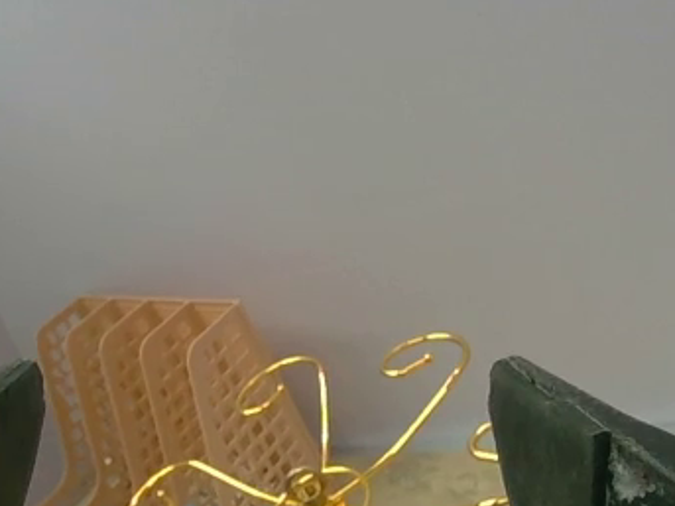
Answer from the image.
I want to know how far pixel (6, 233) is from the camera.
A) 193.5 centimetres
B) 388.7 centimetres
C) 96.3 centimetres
C
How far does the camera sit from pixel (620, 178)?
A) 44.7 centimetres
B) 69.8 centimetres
B
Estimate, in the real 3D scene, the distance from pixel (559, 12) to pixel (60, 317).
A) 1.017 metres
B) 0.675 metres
B
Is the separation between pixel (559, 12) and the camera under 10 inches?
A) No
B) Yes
A
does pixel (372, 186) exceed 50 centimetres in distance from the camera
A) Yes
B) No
A
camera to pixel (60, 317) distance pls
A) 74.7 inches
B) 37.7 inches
B
